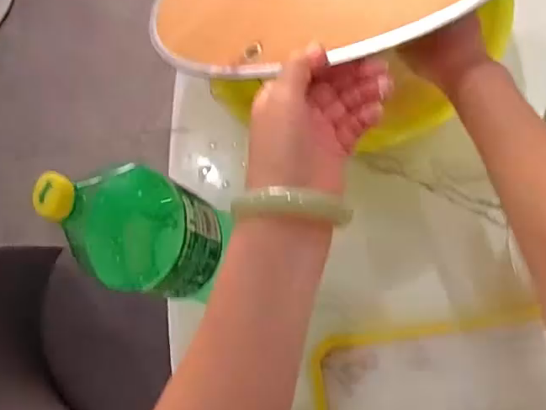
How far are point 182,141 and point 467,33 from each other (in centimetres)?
41.7

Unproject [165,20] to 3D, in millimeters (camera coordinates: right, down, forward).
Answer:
(-110, -168, 466)

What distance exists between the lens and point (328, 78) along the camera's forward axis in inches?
13.83

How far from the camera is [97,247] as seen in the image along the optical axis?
420mm

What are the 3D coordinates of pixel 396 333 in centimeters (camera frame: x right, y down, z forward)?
(12.6, 13.9, 53.3)

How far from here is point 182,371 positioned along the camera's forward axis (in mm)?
306

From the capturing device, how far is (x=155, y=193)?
0.406 metres

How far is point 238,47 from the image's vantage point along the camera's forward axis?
38.8 cm

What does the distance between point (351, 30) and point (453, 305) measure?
318mm

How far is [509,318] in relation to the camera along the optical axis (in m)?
0.485

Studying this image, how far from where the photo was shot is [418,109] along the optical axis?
1.871ft

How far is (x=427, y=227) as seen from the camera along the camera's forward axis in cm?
56.4

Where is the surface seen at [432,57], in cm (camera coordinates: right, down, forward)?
(12.7, -11.9, 39.0)

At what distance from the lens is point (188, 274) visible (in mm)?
430
